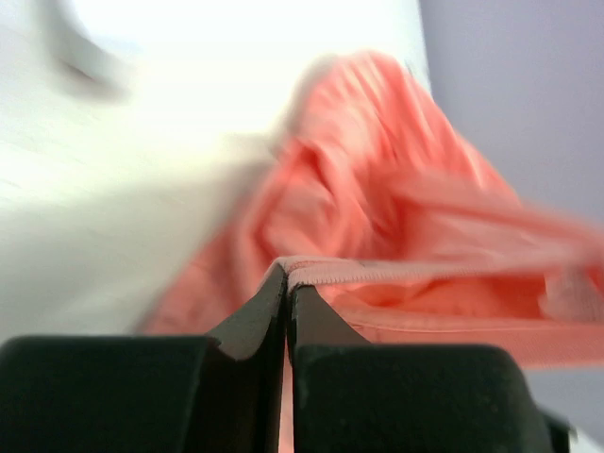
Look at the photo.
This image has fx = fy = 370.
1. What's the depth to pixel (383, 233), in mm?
300
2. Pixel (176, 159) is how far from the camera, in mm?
213
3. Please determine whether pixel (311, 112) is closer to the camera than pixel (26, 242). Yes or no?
No
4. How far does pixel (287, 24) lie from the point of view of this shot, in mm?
313
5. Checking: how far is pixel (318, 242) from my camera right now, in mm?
242
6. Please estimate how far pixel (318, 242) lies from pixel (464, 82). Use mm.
561
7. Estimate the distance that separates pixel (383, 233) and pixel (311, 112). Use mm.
113
